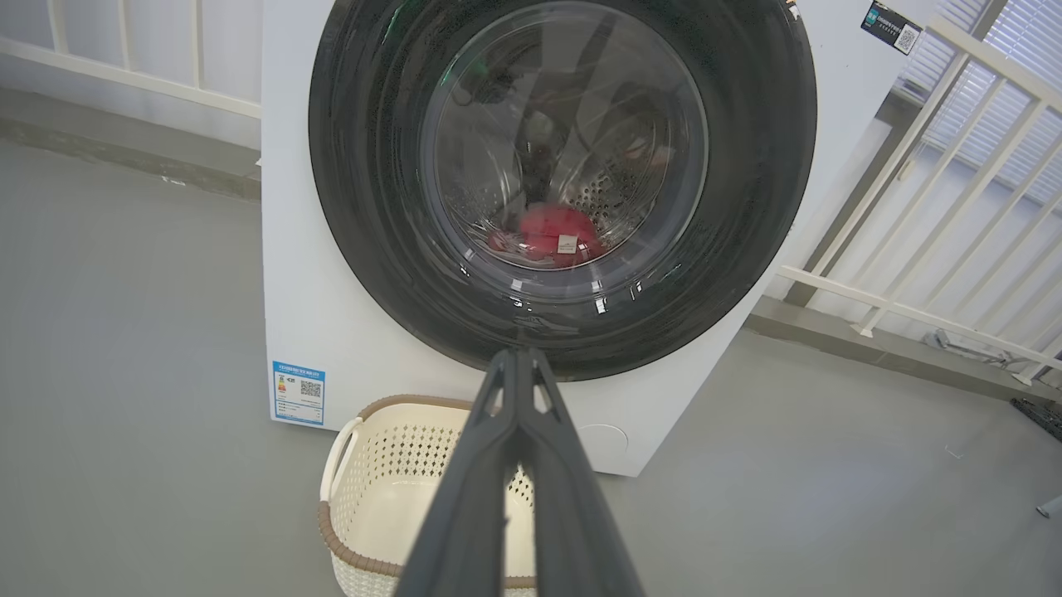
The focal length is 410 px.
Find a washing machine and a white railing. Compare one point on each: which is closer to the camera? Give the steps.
Washing machine: at (551, 164), depth ≈ 46.3 cm
White railing: at (927, 316), depth ≈ 127.7 cm
Depths: 46.3 < 127.7
Answer: washing machine
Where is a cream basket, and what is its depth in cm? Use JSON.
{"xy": [392, 448], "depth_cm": 52.2}
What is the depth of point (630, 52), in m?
0.358
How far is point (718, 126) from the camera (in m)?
0.366
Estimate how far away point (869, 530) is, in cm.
71.2
